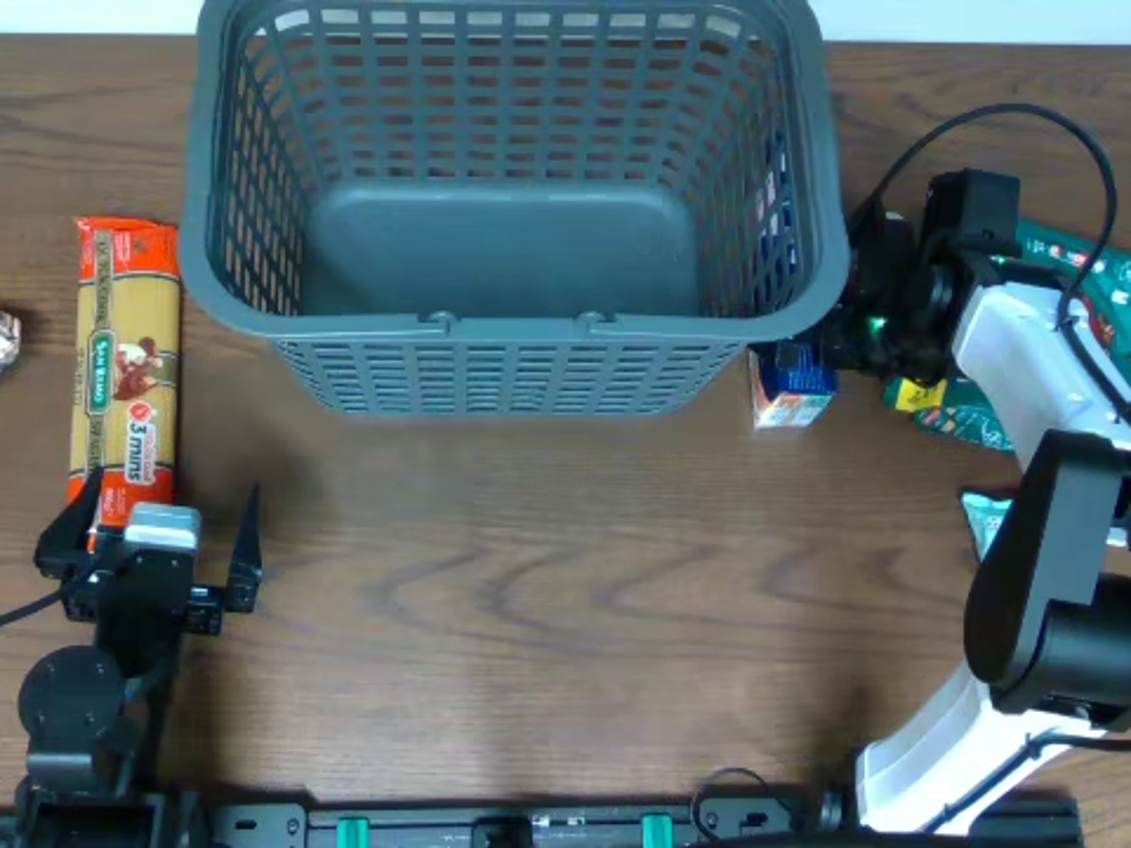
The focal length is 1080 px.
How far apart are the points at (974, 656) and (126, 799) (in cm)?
46.9
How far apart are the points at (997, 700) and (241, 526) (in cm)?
47.0
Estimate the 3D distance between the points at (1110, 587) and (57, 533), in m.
0.592
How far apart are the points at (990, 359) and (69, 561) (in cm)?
57.8
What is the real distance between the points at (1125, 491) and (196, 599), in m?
0.526
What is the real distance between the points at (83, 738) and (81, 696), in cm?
2.3
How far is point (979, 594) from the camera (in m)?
0.532
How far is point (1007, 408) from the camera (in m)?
0.591
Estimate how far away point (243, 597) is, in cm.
73.5
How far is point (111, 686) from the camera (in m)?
0.589
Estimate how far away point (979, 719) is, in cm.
54.6
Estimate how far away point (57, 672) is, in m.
0.592
